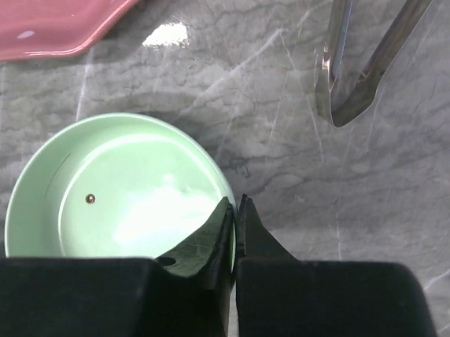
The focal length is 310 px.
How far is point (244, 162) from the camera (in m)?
0.165
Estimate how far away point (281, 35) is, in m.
0.145
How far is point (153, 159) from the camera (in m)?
0.160
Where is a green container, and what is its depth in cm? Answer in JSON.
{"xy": [120, 185], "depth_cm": 16.4}
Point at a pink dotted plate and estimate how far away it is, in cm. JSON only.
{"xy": [42, 18], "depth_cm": 13.6}
